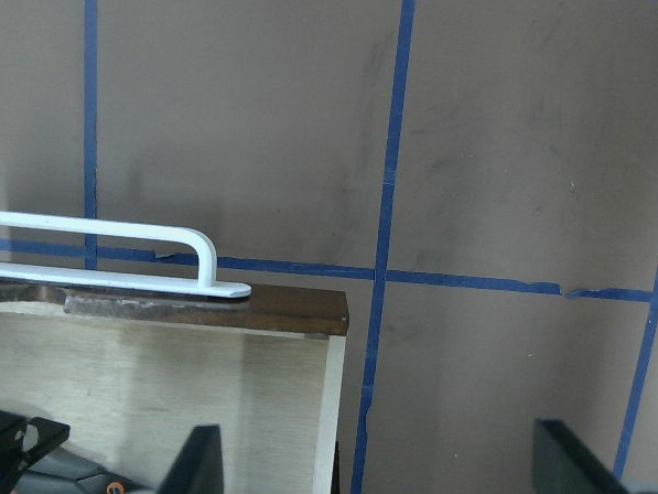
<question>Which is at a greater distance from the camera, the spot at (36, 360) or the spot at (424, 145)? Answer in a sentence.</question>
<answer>I think the spot at (424, 145).</answer>
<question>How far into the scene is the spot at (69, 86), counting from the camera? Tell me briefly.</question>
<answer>About 40.2cm.</answer>
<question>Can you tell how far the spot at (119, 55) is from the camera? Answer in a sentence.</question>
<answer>The camera is 39.7cm from the spot at (119, 55).</answer>
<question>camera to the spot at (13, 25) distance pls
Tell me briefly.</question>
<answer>Estimated at 39.3cm.</answer>
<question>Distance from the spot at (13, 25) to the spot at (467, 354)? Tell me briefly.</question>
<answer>Looks like 45.3cm.</answer>
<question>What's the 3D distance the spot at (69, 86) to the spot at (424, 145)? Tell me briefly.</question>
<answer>Approximately 28.4cm.</answer>
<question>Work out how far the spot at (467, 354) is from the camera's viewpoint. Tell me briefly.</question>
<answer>44.4cm, roughly.</answer>
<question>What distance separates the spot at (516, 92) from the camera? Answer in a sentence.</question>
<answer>The camera is 39.7cm from the spot at (516, 92).</answer>
